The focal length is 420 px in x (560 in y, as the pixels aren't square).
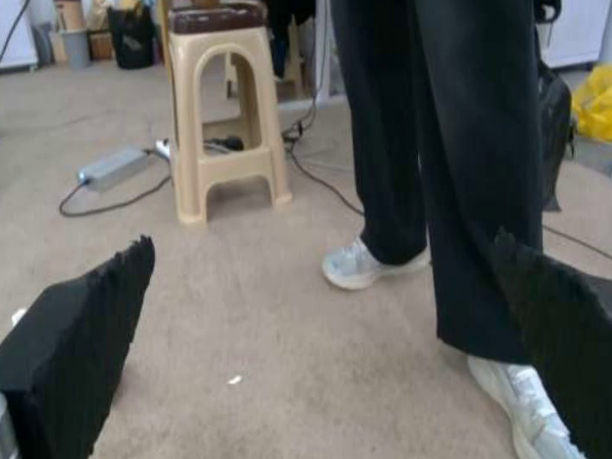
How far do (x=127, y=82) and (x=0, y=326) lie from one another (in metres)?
2.337

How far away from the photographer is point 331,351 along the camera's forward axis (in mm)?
883

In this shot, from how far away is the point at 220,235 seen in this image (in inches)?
49.95

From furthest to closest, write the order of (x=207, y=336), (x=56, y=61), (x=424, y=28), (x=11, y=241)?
(x=56, y=61), (x=11, y=241), (x=207, y=336), (x=424, y=28)

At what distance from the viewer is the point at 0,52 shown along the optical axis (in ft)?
10.897

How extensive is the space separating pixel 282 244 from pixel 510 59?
2.470ft

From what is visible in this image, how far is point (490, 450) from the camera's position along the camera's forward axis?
0.702 metres

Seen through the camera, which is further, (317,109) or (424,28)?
(317,109)

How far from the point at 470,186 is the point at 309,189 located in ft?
2.898

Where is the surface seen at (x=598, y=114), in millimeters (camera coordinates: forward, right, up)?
(1873, 1273, 375)

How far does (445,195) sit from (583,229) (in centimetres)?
79.8

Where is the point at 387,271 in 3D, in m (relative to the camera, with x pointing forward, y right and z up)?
(1.094, 0.208, -0.081)

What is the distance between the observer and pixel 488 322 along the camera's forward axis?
0.720m

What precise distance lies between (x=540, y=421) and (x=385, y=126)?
50.3cm

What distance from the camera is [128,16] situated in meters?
3.283

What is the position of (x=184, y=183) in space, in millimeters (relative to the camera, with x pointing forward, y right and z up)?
(1297, -385, 108)

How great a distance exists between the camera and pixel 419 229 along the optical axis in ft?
3.364

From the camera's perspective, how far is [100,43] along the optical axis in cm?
364.6

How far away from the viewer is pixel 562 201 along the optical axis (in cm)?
140.7

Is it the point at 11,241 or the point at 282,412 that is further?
the point at 11,241

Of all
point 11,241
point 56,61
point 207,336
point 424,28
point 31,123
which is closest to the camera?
point 424,28

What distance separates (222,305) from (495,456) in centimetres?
63.0
